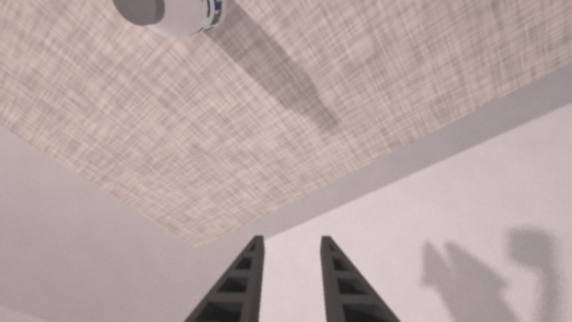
1. Depth estimate for the spot at pixel (x=5, y=136), please. (in centimetres)
Approximately 125.4 cm
2. between the bottle at (x=173, y=15) and the spot at pixel (x=111, y=253) which is further from camera
The spot at pixel (x=111, y=253)
3. Work out how far the spot at pixel (x=127, y=280) is from the camera's viewpoint. (in centimetres)
Approximately 217.9 cm
4. Checking: how far is the spot at pixel (x=53, y=129) from my camera right now (centimetres)?
Approximately 38.0 cm
5. Checking: how far is the spot at pixel (x=172, y=0) from my camera right now (centimetres)?
Approximately 17.0 cm
6. How far does the camera sit from the spot at pixel (x=312, y=165) (centimetres)?
Approximately 40.3 cm
